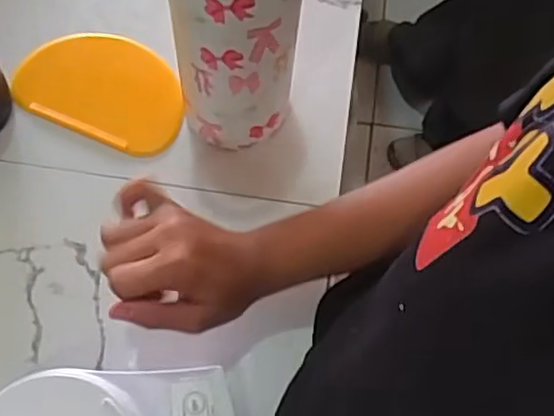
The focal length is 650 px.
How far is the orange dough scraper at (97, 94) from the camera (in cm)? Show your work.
Opposite edges: (21, 62), (180, 130)
Actual size ≈ 15.1 cm
Apparent size = √((180 - 21)² + (130 - 62)²) = 173 px
Distance = focal length · actual size / apparent size = 650 · 15.1 / 173 = 56.7 cm
